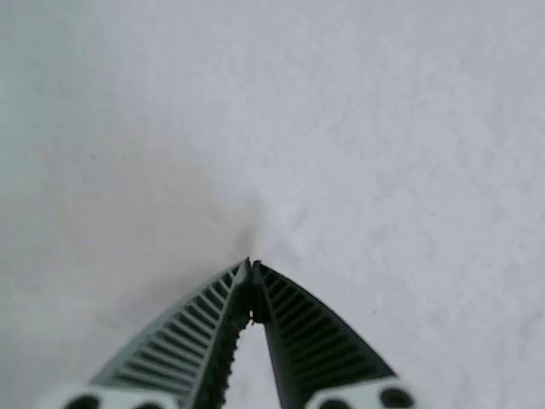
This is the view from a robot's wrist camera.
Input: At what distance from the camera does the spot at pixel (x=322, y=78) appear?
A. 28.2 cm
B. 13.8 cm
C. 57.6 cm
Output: B. 13.8 cm
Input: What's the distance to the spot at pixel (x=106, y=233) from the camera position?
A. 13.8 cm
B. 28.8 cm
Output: A. 13.8 cm
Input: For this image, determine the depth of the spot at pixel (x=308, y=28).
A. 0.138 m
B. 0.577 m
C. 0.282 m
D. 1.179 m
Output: A. 0.138 m
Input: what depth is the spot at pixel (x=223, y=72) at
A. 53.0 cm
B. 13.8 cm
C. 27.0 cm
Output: B. 13.8 cm
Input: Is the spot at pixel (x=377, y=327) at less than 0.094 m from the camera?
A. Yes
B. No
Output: B. No
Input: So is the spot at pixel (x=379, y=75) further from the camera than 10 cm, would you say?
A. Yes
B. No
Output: A. Yes
